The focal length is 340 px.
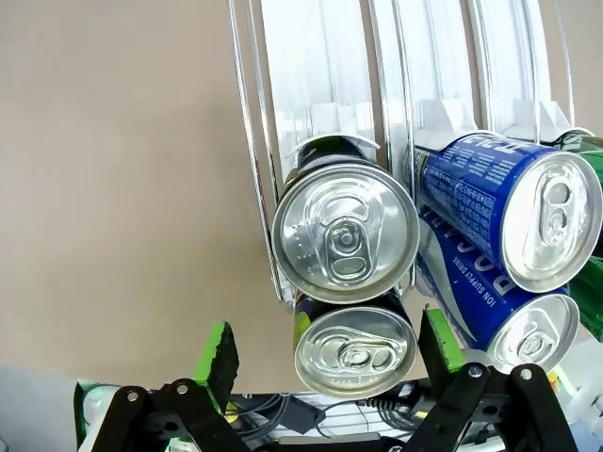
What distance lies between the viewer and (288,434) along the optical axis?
521mm

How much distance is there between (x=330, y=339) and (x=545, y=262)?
9.0cm

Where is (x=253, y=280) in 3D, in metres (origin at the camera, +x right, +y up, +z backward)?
(-0.037, -0.040, -0.266)

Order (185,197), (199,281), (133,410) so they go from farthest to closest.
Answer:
(199,281) > (185,197) > (133,410)

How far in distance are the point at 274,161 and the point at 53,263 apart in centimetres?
23.8

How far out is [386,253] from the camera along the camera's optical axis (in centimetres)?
12.1

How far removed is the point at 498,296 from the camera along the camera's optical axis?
0.120 meters

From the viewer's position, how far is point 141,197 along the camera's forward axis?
0.805 ft

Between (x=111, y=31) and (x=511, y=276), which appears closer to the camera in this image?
(x=511, y=276)

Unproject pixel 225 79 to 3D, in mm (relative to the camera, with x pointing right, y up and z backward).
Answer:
(-52, 103, -216)

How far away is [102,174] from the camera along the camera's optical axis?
0.239 metres

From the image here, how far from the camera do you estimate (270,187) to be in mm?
242

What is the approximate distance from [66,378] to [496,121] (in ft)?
1.696

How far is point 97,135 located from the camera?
0.229m

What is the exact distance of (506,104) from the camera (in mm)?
205

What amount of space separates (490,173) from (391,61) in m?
0.128

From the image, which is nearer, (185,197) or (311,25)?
(311,25)

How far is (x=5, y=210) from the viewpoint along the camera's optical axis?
252mm

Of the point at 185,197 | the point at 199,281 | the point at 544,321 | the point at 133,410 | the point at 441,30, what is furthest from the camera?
the point at 199,281

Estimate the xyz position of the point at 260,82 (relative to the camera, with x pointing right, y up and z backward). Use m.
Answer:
(-0.027, 0.097, -0.211)

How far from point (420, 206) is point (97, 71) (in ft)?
0.868

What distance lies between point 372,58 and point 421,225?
0.116m

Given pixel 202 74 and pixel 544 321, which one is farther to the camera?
pixel 202 74
